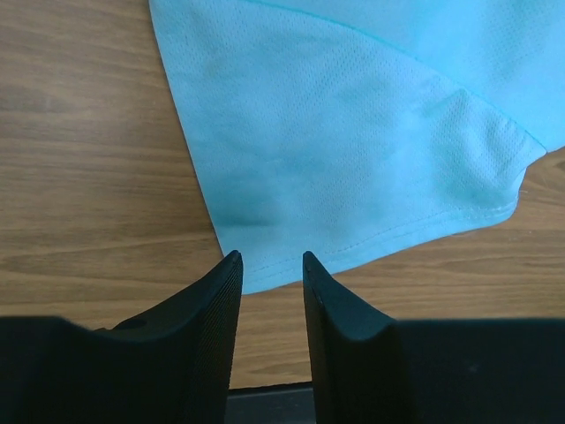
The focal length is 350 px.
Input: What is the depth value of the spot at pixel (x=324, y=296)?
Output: 0.094m
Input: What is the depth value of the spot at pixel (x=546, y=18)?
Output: 0.143m
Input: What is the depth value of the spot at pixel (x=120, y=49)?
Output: 0.117m
